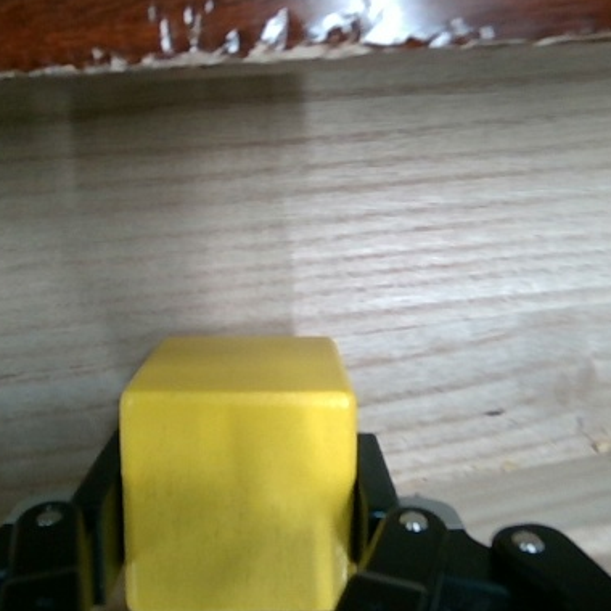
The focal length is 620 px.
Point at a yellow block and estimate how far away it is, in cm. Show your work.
Pixel: (238, 423)
Endpoints: (123, 476), (354, 476)
Apparent size = 354 - 123 = 231 px
True size ≈ 4.9 cm
Distance = focal length × true size / apparent size = 620 × 4.9 / 231 = 13.2 cm
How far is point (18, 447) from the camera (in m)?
0.195
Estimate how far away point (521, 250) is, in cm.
20.8
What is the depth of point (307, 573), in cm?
13.3
